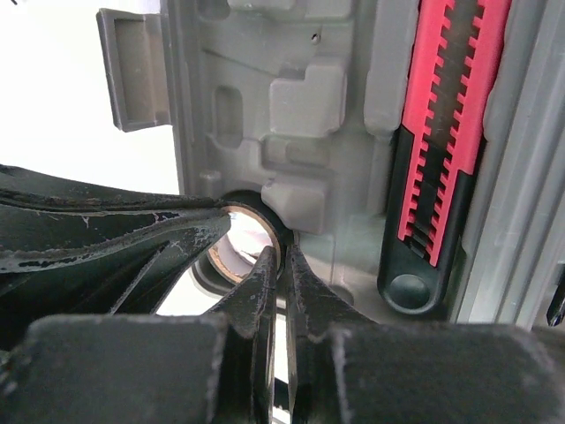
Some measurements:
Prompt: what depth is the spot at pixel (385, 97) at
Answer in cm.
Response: 11.0 centimeters.

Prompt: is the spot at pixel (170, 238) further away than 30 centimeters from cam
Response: No.

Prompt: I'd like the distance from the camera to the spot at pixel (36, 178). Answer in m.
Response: 0.092 meters.

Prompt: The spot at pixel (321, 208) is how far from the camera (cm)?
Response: 13.6 centimeters.

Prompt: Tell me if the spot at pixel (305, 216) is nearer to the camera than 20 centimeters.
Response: Yes.

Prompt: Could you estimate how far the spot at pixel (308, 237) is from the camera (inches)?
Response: 5.9 inches.

